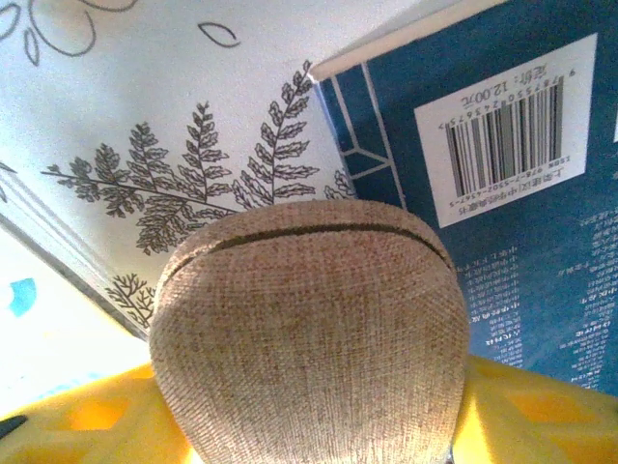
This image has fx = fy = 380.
please estimate depth for point (103, 411)

7.2 centimetres

What's the range from the camera to point (443, 206)?

8.4 centimetres

How far is point (443, 206) to point (377, 243)?

2.9 centimetres

Find which of point (377, 243) and point (85, 356) lies farther from the camera.

Point (85, 356)

Looking at this photo, what's the depth of point (465, 229)?

8.9 centimetres

Guess how far point (63, 190) is from the lens.

7.4 centimetres

Calculate the distance from point (214, 16) to point (63, 190).

4.5 centimetres

